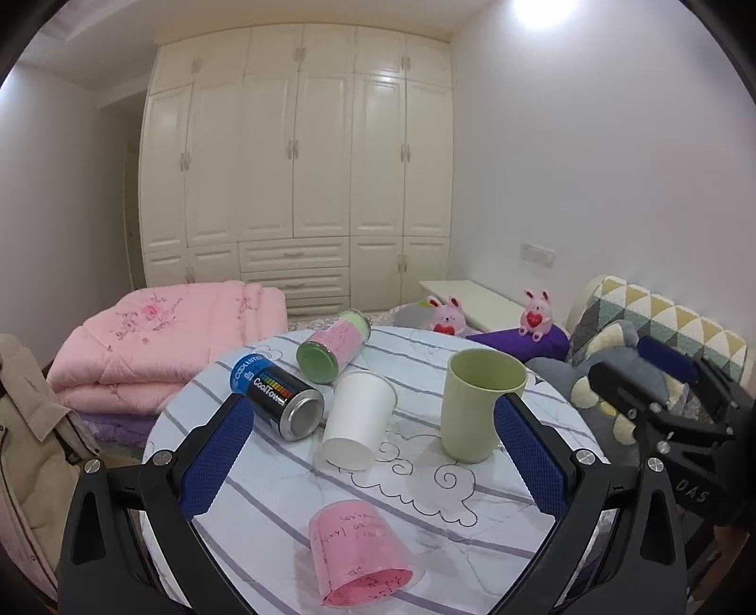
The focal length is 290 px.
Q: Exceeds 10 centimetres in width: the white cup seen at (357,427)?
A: no
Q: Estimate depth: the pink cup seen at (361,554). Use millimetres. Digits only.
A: 122
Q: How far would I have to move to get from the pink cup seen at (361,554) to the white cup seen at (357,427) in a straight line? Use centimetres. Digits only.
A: 13.0
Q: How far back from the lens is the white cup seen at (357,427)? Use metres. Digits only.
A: 0.248
